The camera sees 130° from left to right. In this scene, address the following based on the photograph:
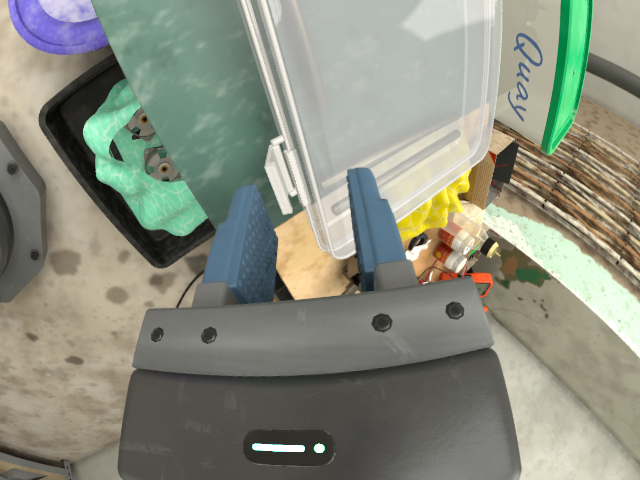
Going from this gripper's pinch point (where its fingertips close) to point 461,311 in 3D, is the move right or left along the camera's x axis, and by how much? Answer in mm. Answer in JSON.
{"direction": "right", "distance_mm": 38}

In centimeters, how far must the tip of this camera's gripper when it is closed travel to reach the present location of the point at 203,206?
6.1

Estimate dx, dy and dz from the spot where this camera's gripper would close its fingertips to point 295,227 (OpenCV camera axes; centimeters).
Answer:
(-2.2, 0.1, 18.1)

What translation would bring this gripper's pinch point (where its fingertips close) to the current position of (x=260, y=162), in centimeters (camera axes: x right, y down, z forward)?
(-2.8, -2.8, 2.1)

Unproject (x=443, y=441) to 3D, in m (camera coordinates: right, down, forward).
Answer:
(0.024, 0.039, 0.041)

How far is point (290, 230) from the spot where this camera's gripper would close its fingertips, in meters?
0.182

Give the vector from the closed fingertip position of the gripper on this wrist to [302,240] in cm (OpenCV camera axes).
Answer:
(-1.5, 1.6, 20.0)

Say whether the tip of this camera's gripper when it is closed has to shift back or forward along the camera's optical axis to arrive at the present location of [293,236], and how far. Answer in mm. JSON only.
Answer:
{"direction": "forward", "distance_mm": 188}

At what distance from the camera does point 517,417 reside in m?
0.689

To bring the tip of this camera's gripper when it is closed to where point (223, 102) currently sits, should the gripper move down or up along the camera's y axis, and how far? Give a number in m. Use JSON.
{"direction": "up", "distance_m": 0.051}

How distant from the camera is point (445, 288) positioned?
64mm

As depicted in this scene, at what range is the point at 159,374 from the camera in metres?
0.059

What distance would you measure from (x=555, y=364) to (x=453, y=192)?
896mm

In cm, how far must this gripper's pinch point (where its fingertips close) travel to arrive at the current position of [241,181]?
4.7

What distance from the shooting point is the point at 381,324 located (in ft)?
0.200

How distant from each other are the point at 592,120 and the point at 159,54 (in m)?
2.052

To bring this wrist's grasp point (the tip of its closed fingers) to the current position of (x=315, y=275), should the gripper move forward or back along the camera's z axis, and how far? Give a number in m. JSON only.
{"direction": "forward", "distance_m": 0.256}

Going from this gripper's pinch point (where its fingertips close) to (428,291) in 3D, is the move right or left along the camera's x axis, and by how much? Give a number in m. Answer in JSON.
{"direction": "right", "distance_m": 0.032}

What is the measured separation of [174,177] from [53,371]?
2.411ft

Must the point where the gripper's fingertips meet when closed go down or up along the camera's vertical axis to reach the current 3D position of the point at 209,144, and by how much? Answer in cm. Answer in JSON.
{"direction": "up", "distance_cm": 3.3}
